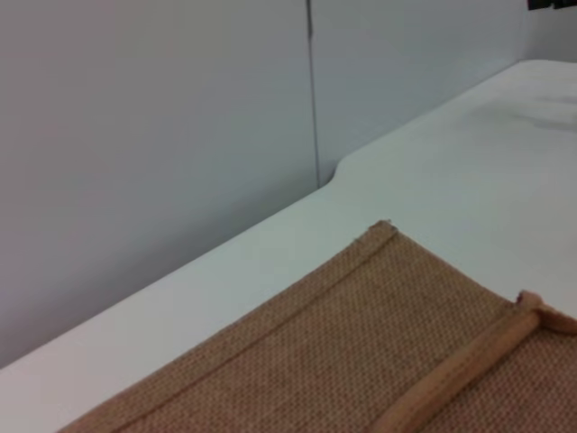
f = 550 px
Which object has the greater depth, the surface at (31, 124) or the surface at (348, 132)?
the surface at (348, 132)
